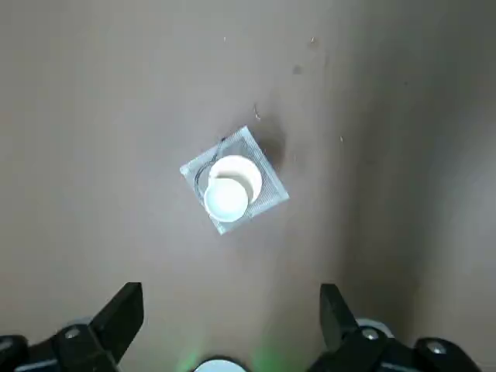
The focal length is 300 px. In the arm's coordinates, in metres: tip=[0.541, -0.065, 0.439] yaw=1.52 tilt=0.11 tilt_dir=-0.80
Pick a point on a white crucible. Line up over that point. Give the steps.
White crucible: pixel (230, 187)
Where the gripper would land: (262, 181)
Offset right in the picture ≈ -0.046 m
Offset up in the picture ≈ -0.004 m
Picture right, in the arm's axes = (cos(yaw), sin(yaw)) = (cos(1.52), sin(1.52)) = (0.051, 0.999)
Picture up, in the arm's axes = (-sin(yaw), cos(yaw)) = (-0.999, 0.051)
Move = offset right × picture right + offset up × picture up = -0.046 × (0.051, 0.999) + (-0.004) × (-0.999, 0.051) = (0.002, -0.046) m
Goal = tip + move = (0.541, -0.065) + (0.002, -0.046) = (0.543, -0.111) m
Length of the move = √(0.002² + (-0.046)²) = 0.046 m
Lined up already (within 0.02 m)? 0.046 ≥ 0.02, so no
